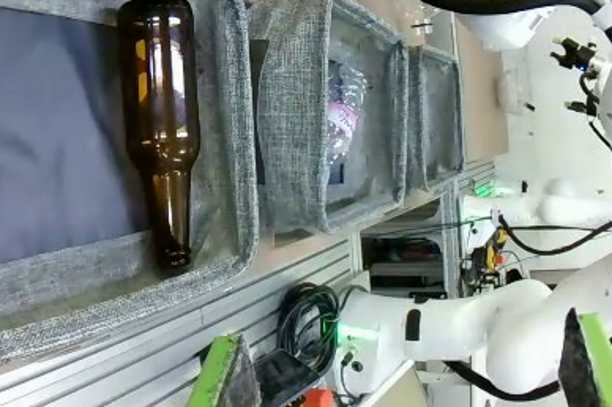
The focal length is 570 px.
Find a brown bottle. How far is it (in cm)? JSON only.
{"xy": [156, 24], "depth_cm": 37.3}
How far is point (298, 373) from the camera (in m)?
0.711
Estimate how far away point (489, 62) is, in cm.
238.6
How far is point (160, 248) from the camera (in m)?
0.425
